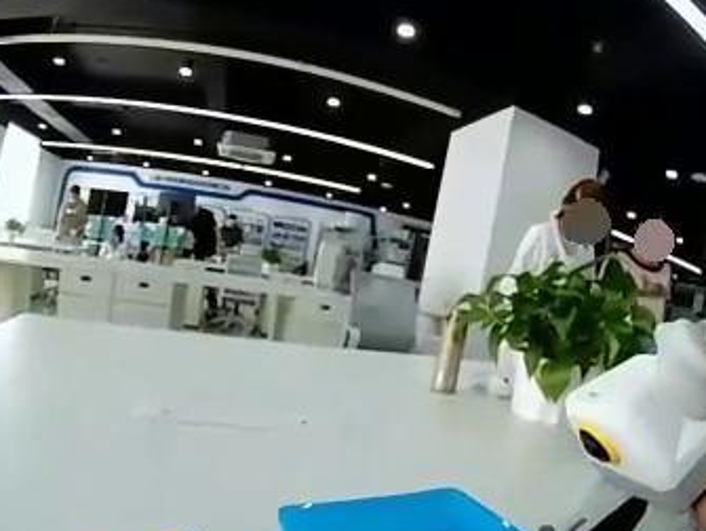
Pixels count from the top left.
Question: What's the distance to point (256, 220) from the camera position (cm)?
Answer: 507.1

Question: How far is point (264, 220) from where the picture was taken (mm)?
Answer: 5081

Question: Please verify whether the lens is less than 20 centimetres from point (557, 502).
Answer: no

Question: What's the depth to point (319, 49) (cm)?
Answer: 316.6

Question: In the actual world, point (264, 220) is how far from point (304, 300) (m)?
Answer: 2.468

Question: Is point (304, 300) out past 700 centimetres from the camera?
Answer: no

